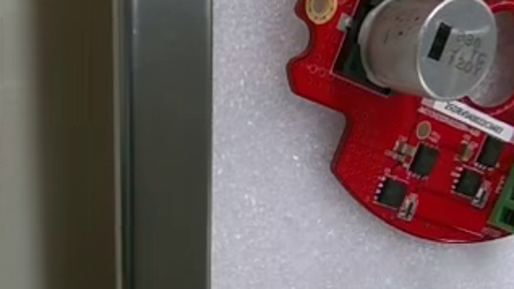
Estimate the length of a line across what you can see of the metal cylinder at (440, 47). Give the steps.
Real span ≈ 2.8 cm
Opposite edges: (360, 47), (495, 47)
Apparent span = 495 − 360 = 135 px
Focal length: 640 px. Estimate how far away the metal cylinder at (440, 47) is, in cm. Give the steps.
Distance = focal length × real span / apparent span = 640 × 2.8 / 135 = 13.3 cm
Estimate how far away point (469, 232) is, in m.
0.162
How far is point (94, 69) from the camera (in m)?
0.115
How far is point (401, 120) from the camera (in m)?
0.148
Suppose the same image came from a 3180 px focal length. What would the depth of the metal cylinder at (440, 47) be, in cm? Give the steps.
Distance = focal length × real span / apparent span = 3180 × 2.8 / 135 = 66.0 cm
